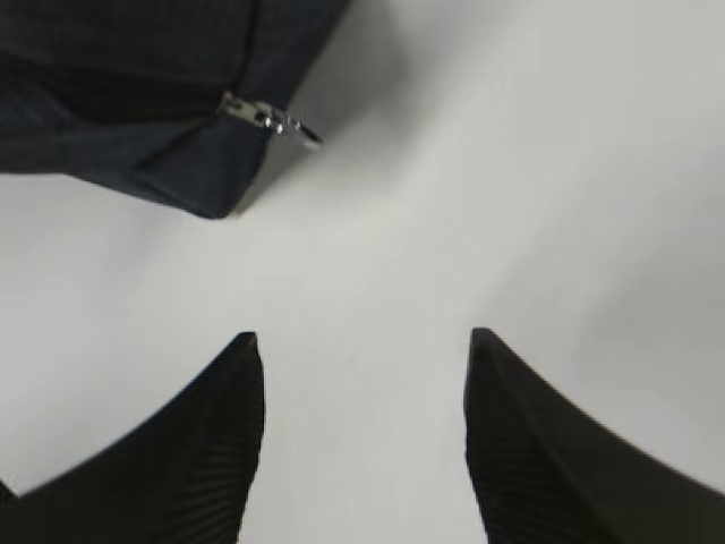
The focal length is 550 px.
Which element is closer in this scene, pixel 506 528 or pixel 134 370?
pixel 506 528

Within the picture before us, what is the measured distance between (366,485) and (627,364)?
127mm

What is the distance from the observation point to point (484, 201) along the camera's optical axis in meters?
0.231

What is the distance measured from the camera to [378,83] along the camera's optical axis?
24.1 cm

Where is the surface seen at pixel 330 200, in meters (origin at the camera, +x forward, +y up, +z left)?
(0.253, 0.023, 0.016)

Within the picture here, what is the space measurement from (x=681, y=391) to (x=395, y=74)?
170mm

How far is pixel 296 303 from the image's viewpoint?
263 millimetres

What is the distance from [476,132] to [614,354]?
0.342 ft

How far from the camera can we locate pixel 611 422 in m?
0.223

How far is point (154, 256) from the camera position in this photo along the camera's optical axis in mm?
286

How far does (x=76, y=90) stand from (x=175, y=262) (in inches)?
6.57

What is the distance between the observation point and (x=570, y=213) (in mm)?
221

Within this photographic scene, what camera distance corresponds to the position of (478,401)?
0.105 meters

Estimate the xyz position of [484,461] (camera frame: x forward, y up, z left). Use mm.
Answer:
(103, -39, -22)

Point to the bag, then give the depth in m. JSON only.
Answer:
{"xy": [113, 92], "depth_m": 0.132}

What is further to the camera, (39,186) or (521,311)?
(39,186)

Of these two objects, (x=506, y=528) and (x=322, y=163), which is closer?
(x=506, y=528)

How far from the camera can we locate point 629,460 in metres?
0.073
